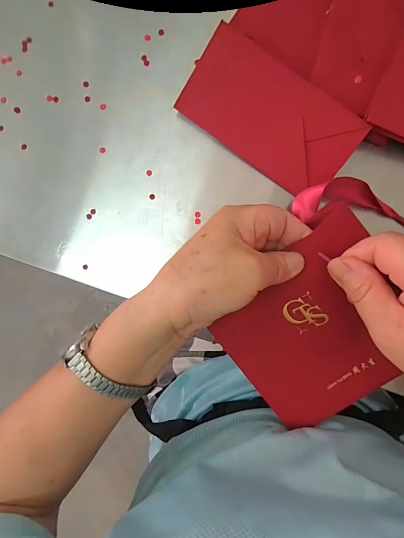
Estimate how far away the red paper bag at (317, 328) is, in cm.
22.9
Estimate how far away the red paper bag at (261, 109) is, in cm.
23.9
